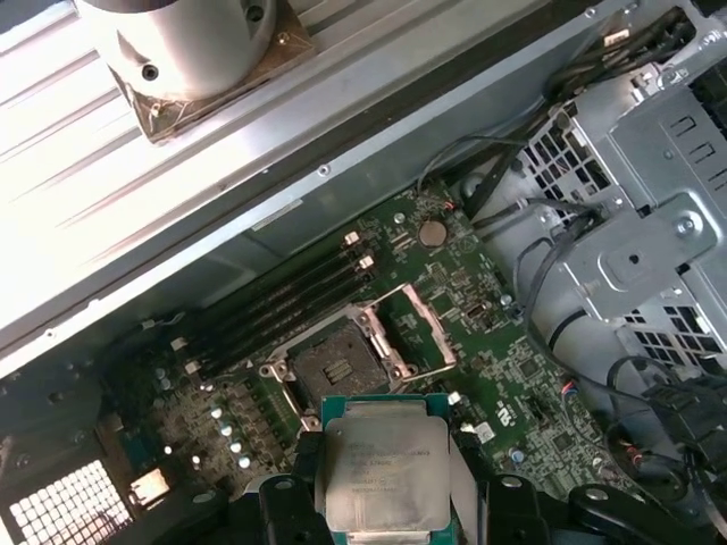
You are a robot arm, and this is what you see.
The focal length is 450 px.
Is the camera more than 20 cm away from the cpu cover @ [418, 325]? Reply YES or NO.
YES

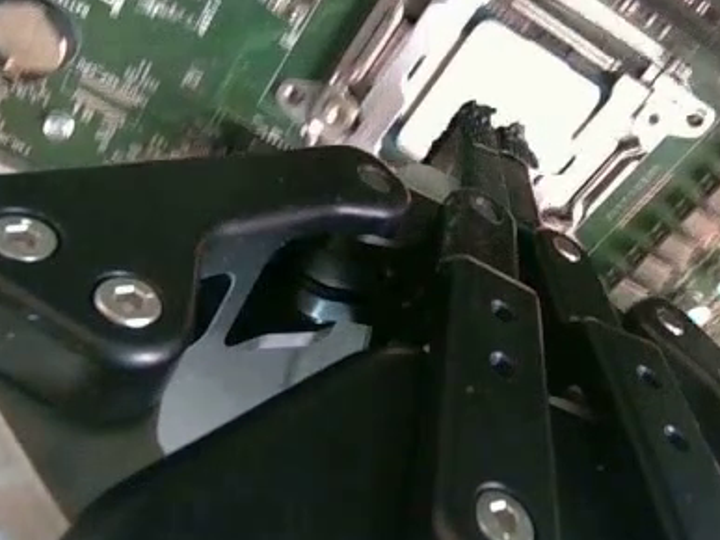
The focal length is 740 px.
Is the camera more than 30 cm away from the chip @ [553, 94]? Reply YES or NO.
NO

